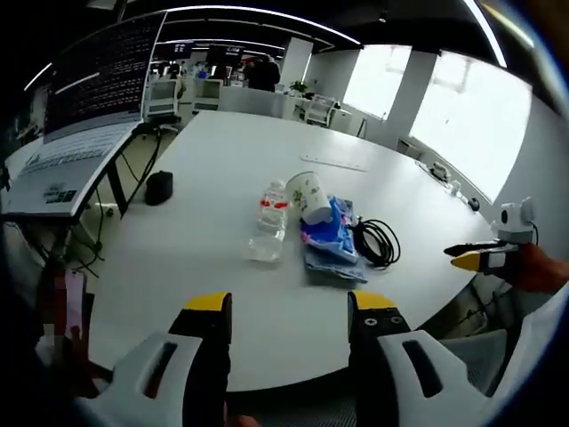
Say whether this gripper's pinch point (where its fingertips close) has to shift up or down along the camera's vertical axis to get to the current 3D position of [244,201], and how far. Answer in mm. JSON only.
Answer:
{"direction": "up", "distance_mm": 72}

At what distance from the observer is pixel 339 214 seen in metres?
0.341

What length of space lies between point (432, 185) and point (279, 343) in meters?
1.287

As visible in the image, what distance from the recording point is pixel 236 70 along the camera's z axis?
2.475 meters

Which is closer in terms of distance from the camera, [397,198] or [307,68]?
[397,198]

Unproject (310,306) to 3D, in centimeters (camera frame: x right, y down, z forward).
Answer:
(2.8, 13.0, 23.6)

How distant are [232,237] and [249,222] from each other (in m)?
0.048

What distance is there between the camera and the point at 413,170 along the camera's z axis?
108.9 centimetres

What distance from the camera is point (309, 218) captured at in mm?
319

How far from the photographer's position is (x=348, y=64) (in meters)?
3.680

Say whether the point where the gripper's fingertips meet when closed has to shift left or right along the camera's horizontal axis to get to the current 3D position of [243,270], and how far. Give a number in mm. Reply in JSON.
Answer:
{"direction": "left", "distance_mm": 65}

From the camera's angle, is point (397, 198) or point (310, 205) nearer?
point (310, 205)

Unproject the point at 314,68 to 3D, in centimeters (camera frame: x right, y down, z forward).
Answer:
(79.2, -473.0, 481.1)

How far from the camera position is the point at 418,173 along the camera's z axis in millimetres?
1073

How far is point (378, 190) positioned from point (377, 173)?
181 millimetres

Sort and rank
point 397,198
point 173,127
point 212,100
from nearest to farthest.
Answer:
point 397,198
point 212,100
point 173,127

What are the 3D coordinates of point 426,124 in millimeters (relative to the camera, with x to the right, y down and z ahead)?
(2147, -1373, 2147)

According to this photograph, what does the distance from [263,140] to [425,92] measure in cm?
311.6

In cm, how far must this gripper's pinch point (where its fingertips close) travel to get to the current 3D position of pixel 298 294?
13.9

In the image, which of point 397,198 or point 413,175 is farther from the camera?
point 413,175

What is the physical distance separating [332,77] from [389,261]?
5.624m

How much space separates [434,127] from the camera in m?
2.019

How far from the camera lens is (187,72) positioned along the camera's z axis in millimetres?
2132

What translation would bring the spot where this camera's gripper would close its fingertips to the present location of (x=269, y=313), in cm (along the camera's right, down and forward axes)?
(-2.3, 7.9, 9.0)

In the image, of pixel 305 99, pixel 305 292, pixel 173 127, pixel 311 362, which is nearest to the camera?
pixel 311 362

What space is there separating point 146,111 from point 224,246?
2823 mm

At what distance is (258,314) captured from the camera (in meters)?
0.209
